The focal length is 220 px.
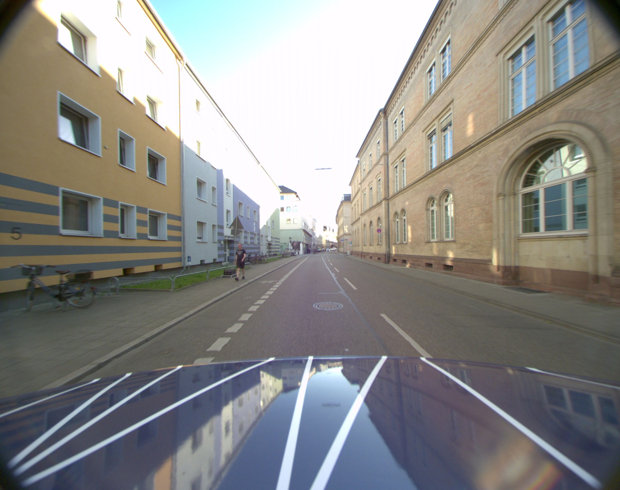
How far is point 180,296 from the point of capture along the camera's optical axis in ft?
24.1

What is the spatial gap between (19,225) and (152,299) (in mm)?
3462

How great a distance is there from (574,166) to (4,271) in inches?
599

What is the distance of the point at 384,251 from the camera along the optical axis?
66.3 ft

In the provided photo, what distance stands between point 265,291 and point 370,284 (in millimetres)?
4400

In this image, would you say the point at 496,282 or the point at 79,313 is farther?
the point at 496,282

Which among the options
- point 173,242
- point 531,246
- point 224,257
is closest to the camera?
point 531,246

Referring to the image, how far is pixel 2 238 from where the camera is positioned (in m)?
5.10

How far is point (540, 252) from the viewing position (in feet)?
23.6

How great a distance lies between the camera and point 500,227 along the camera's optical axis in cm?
818

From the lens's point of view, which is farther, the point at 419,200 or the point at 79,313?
the point at 419,200

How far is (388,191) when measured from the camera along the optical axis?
774 inches

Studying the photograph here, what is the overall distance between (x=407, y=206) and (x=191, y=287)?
1475cm

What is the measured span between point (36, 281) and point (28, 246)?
1072mm

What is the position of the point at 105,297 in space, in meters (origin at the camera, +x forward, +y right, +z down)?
(7.20, -6.81, 1.65)

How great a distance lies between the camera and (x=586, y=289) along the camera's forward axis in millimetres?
5968

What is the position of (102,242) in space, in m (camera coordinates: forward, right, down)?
(7.55, -7.24, -0.16)

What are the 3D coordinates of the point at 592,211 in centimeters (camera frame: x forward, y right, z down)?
(547, 705, -90)

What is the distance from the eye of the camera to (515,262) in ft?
26.0

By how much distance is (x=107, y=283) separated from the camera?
790 centimetres

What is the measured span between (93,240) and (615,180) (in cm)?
1457

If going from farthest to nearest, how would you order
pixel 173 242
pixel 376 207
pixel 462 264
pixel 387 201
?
1. pixel 376 207
2. pixel 387 201
3. pixel 173 242
4. pixel 462 264

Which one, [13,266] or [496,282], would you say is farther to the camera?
[496,282]
